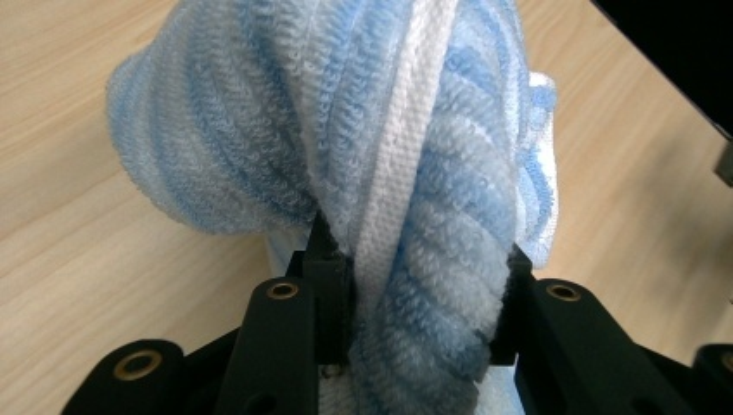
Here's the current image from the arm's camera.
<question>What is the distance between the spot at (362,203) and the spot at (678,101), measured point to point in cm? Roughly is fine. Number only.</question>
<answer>37</answer>
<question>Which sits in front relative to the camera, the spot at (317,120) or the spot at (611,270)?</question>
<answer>spot at (317,120)</answer>
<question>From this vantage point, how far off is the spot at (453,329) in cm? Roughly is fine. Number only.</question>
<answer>7</answer>
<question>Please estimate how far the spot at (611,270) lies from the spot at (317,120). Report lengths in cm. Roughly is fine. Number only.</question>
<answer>26</answer>
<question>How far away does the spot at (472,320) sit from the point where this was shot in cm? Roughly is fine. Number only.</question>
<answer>7</answer>
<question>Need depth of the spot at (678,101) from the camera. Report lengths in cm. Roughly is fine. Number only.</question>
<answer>31</answer>
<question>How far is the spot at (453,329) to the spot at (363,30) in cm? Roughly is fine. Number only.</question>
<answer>6</answer>
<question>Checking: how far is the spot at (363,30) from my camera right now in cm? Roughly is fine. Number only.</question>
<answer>7</answer>
